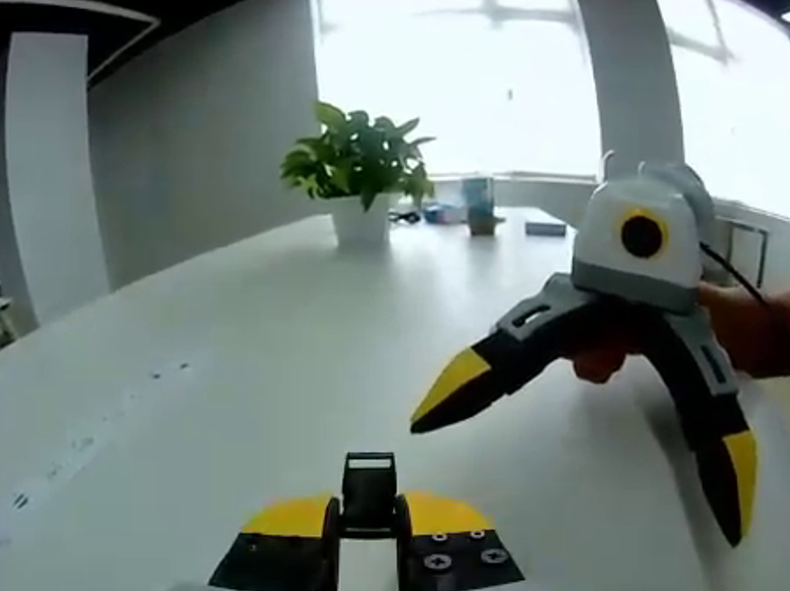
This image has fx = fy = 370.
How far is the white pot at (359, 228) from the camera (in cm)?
88.7
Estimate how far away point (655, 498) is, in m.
0.15
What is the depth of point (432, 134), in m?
2.05
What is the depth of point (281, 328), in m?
0.45
